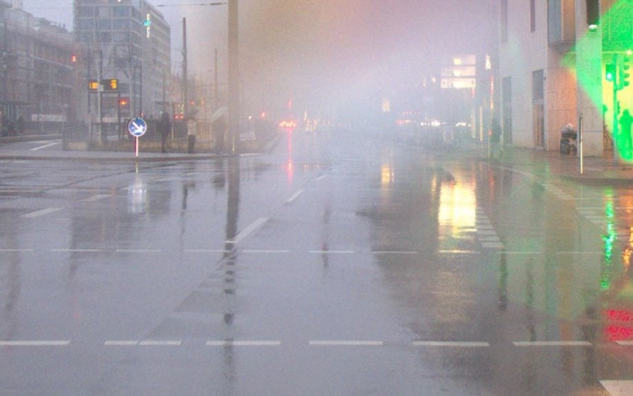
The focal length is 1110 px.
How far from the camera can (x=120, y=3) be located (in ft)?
126

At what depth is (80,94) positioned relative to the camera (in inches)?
1521

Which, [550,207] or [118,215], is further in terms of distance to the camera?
[550,207]

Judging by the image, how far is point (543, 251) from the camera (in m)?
55.3

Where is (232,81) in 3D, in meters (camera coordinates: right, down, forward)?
(-3.40, -4.52, 45.09)

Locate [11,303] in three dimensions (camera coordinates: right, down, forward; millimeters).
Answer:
(-2408, 787, 9016)

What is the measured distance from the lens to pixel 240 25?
45.0 metres

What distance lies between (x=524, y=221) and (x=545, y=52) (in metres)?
9.16

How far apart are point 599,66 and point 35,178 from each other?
72.4ft

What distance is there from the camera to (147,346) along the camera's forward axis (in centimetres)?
755

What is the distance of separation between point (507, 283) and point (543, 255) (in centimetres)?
550

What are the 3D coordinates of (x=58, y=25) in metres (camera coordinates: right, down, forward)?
(-8.79, -5.61, 38.11)

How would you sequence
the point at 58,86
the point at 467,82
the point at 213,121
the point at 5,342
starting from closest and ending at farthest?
the point at 5,342
the point at 58,86
the point at 213,121
the point at 467,82

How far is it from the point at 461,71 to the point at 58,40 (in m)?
23.9

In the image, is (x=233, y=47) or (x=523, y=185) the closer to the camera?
(x=233, y=47)

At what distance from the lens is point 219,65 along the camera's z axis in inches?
1544

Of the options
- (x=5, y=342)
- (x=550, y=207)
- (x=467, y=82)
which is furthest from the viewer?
(x=467, y=82)

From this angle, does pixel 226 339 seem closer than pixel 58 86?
Yes

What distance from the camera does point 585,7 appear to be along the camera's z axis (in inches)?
1727

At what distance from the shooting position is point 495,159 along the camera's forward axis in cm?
5584

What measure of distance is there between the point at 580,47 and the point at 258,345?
1528 inches

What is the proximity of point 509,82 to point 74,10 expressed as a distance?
82.1 feet

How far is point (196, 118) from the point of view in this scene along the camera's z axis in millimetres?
46254
